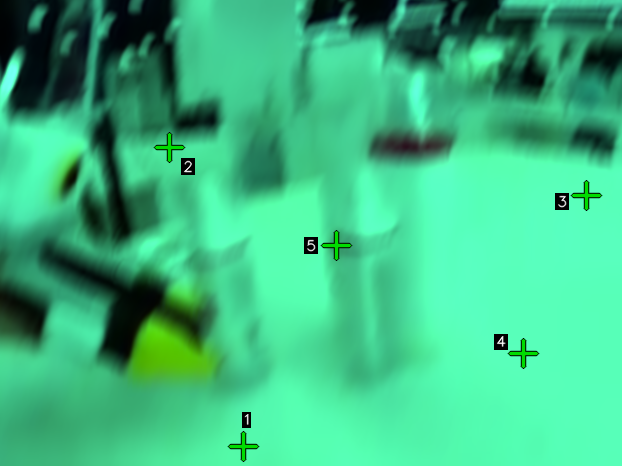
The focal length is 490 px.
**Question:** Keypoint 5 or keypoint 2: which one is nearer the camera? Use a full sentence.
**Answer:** From the camera's viewpoint, the closer of keypoint 5 and keypoint 2 is keypoint 5.

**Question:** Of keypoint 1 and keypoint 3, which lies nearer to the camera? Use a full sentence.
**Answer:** From the camera's viewpoint, the closer of keypoint 1 and keypoint 3 is keypoint 1.

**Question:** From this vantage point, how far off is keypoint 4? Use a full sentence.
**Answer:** From where the picture was taken, keypoint 4 is about 0.279 m away.

